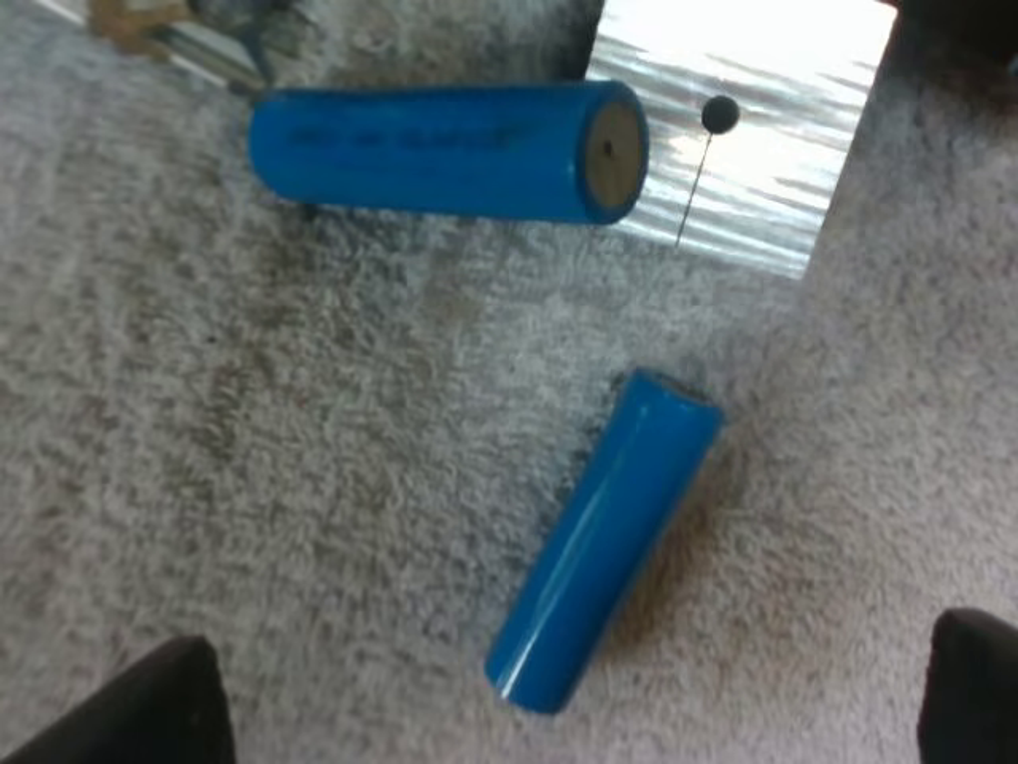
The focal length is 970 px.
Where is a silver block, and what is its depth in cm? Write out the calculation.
Position in the image: (748, 142)
Edge pixels: (588, 73), (849, 144)
Apparent size = √((849 - 588)² + (144 - 73)²) = 270 px
True size ≈ 3.7 cm
Distance from the camera = focal length × true size / apparent size = 970 × 3.7 / 270 = 13.3 cm
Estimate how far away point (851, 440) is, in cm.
17.2
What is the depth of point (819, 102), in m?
0.13
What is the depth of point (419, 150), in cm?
12.9
